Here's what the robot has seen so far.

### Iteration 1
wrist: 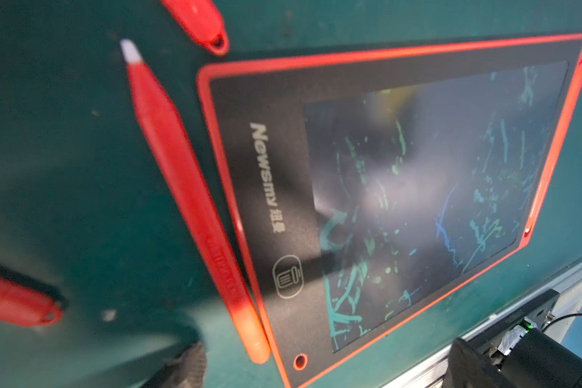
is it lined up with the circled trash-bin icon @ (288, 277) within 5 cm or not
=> yes

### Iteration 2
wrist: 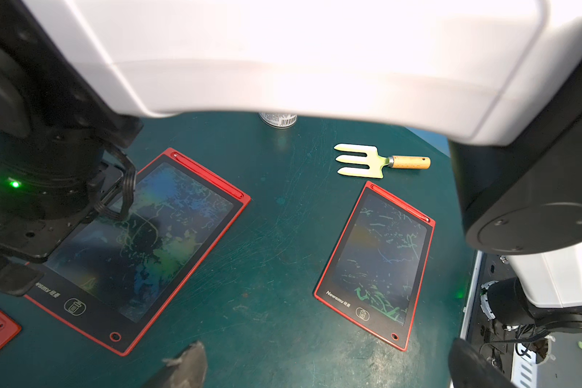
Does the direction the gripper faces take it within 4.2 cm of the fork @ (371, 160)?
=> no
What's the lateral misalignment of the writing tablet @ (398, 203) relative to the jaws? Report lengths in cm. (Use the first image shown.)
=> 3.4 cm right
